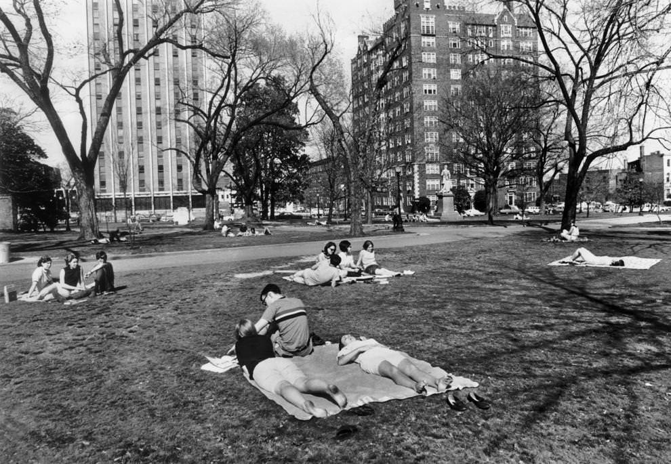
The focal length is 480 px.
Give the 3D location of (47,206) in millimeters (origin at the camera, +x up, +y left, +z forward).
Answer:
(1850, 21273, 35719)

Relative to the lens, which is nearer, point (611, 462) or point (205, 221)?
point (611, 462)

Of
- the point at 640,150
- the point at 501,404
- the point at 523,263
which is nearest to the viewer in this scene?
the point at 501,404

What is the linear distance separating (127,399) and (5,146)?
112 ft

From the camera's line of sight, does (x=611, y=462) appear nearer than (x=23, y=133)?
Yes

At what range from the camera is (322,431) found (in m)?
3.95

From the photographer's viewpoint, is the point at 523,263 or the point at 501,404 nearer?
the point at 501,404

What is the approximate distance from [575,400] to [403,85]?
3110 inches

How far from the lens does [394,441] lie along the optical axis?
3.77 meters

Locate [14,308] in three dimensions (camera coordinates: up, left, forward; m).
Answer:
(-1.48, 6.21, 9.37)

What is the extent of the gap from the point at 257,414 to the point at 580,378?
10.9 feet

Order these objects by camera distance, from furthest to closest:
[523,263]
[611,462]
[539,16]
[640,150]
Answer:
1. [640,150]
2. [539,16]
3. [523,263]
4. [611,462]

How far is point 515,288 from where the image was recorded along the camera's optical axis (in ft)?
34.4

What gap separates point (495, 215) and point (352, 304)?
175 feet

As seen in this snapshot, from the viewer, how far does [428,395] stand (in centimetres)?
462

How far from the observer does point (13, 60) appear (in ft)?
67.6

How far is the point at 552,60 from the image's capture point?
68.9ft

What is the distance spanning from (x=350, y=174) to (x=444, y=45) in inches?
2450

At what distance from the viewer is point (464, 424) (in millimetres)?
4039

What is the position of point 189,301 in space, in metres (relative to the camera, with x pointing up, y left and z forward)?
(-1.39, 2.94, 9.75)

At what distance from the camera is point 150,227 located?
140 feet

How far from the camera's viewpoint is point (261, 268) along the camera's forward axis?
14586 millimetres

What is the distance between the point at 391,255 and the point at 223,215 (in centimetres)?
5126
